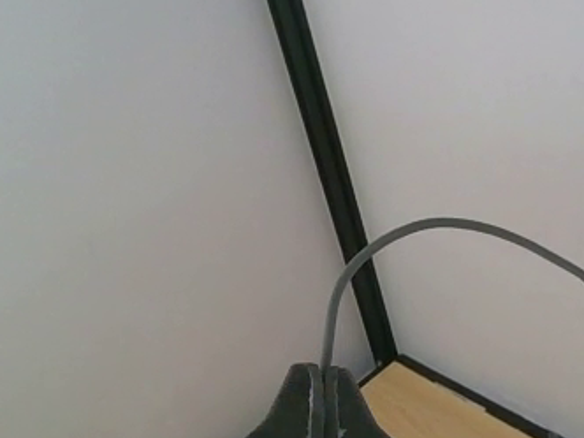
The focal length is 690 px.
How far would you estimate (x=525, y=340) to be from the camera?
0.791 m

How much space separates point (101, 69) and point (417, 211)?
0.390 meters

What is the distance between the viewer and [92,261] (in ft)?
2.574

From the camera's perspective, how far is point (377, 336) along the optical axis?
1.052 m

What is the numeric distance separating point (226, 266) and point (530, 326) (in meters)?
0.381

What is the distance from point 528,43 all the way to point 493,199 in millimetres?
183

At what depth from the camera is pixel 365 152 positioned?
871 mm

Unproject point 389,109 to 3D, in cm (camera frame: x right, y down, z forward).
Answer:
(11.1, -12.1, 79.1)

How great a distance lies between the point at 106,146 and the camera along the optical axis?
0.771m

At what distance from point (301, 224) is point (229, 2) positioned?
0.291 meters

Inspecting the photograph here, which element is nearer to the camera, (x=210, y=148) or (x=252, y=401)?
(x=210, y=148)

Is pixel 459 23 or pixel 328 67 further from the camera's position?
pixel 328 67

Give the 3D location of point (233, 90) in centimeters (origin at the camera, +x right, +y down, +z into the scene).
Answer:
(-6.8, -14.9, 84.5)

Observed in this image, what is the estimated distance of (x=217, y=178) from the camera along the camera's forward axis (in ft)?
2.808

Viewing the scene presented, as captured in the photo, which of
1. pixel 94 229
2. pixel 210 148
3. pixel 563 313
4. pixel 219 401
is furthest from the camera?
pixel 219 401

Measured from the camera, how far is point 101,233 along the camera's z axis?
2.579 feet

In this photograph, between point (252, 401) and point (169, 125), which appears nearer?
point (169, 125)

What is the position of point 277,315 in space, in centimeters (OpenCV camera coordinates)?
(-2.0, 13.4, 94.8)

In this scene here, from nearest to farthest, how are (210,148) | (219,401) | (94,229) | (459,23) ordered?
1. (459,23)
2. (94,229)
3. (210,148)
4. (219,401)

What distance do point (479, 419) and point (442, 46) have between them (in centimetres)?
48.7

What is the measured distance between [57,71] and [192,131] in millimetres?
161

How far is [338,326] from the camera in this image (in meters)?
1.012

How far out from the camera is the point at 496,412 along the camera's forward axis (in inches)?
35.15
